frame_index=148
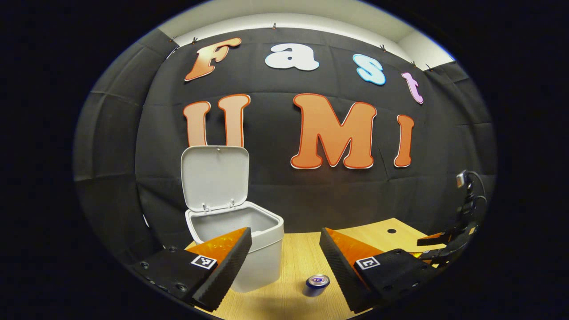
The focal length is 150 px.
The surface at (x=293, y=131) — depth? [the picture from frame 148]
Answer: 54.5 centimetres
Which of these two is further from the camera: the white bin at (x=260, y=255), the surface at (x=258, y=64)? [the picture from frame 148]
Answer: the surface at (x=258, y=64)
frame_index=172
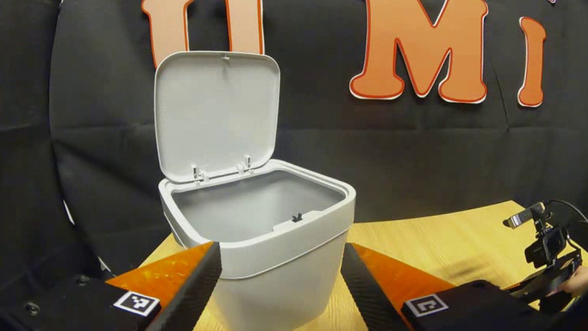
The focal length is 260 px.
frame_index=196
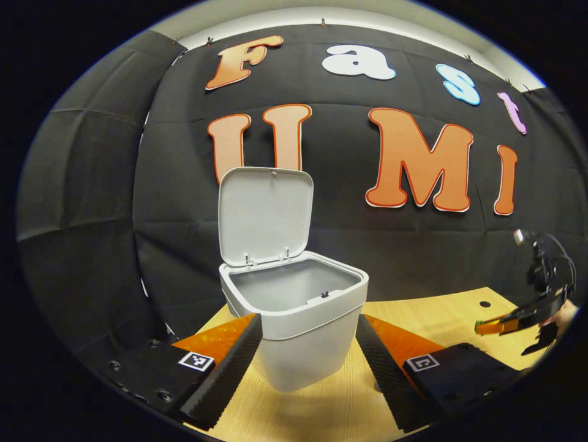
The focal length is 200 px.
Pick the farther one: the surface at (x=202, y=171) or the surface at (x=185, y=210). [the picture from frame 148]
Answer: the surface at (x=185, y=210)
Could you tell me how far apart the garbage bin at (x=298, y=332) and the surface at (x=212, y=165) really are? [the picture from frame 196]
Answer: 58.7 centimetres
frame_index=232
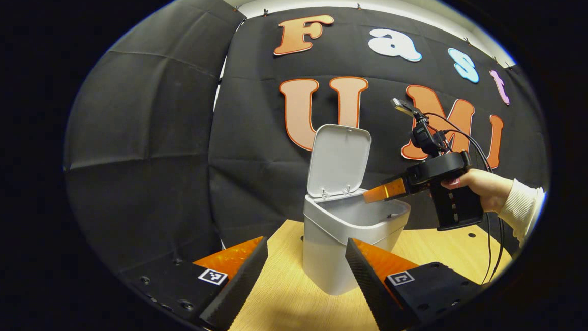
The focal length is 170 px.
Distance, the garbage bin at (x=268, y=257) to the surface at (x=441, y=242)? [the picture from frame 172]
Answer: 57.2 centimetres
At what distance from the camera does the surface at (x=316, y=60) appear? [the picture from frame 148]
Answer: 50.1 centimetres
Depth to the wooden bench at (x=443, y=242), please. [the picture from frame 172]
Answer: 58.5 centimetres
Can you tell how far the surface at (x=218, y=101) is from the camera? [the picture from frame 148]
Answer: 52.1 centimetres
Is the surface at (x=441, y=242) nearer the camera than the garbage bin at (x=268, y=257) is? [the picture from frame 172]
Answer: no
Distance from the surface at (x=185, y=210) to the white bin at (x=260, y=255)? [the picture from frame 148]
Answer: 57.9 centimetres
